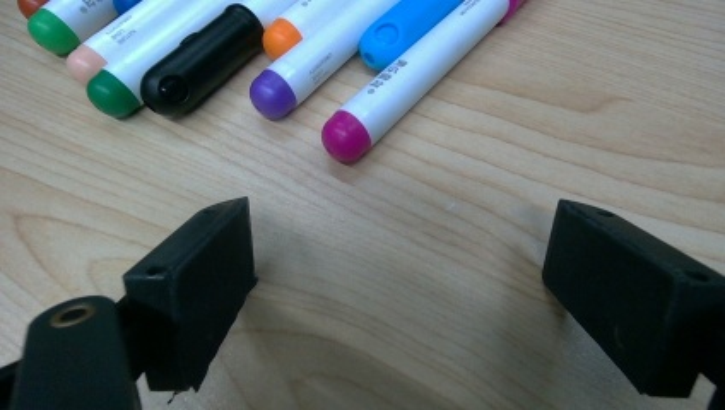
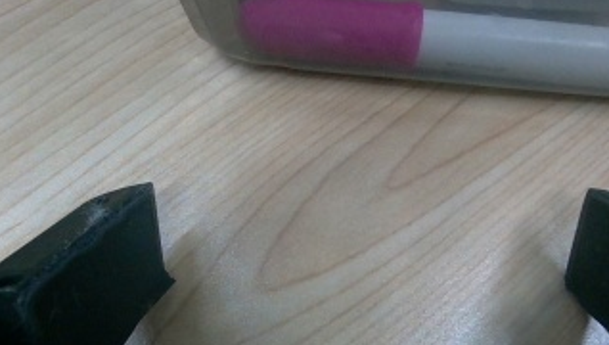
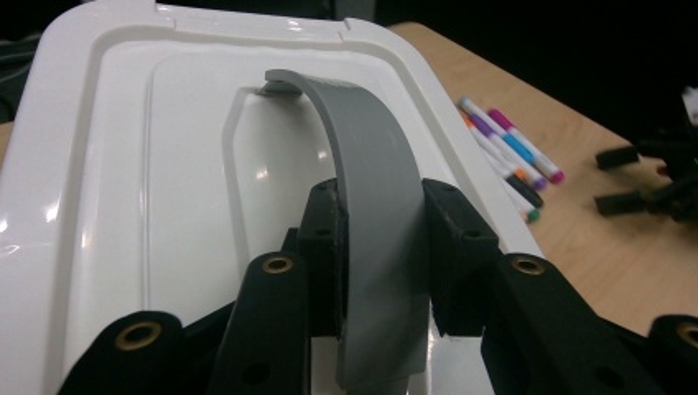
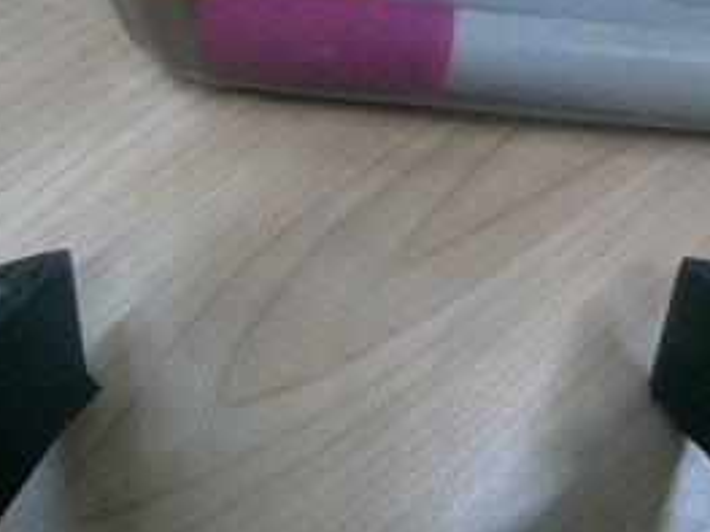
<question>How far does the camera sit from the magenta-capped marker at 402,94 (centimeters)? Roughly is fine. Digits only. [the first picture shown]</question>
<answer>12</answer>
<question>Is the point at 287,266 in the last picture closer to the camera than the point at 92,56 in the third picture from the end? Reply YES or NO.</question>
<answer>YES</answer>
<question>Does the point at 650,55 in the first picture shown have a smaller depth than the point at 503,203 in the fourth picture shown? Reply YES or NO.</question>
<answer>NO</answer>
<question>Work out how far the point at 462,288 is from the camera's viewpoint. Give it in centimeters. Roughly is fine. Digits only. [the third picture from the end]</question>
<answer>10</answer>
